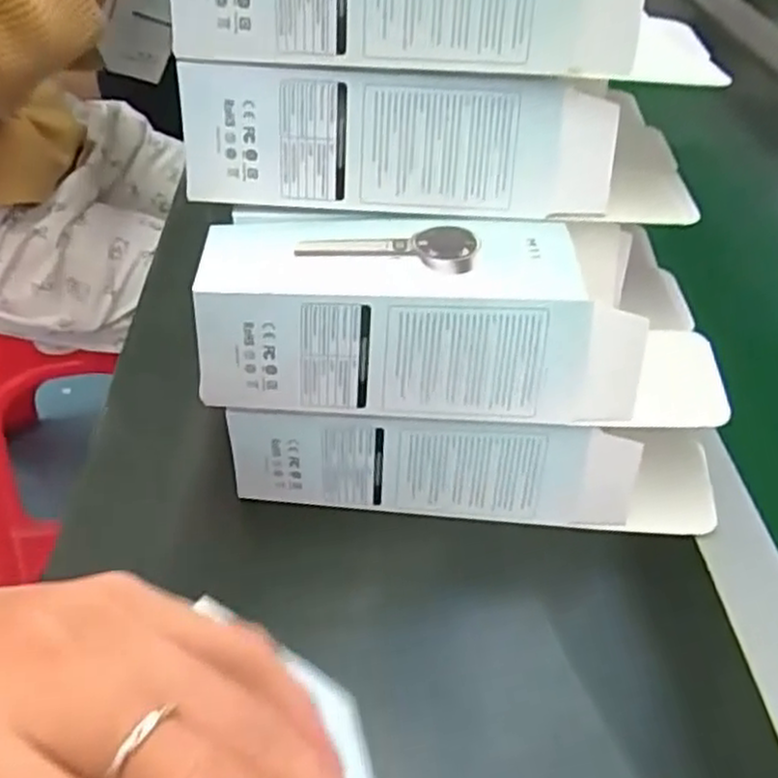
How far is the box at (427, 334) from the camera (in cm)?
34.1
